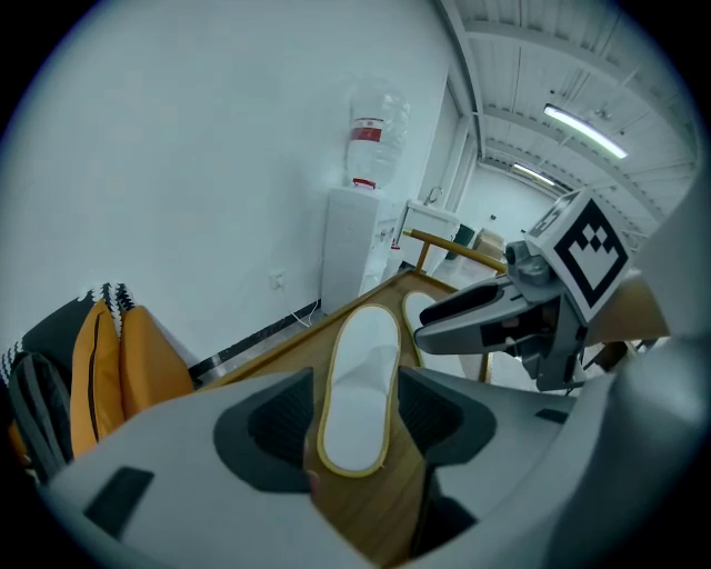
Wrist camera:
- I need to know which is nearer the camera, the spot at pixel (458,251) or the spot at pixel (277,219).
- The spot at pixel (458,251).
- Report the point-to-point distance between the spot at pixel (439,229) and the spot at pixel (446,140). No need to be exact. Don't use digits.
- One hundred seventy-two centimetres.
- Any idea how far the spot at pixel (347,341) is from the spot at pixel (458,251)? No need to be exact. Don't use digits.
- Forty centimetres.
- What's the range from the camera to the spot at pixel (446,140)? No need to be exact. Don't use digits.
- One hundred eighty centimetres.
- Where along the depth axis is the spot at pixel (316,282), counting from the camera? No need to be exact. Don't use digits.
- One hundred four centimetres.
- Which would the camera see as farther away: the spot at pixel (347,341) or the spot at pixel (439,229)?
- The spot at pixel (439,229).
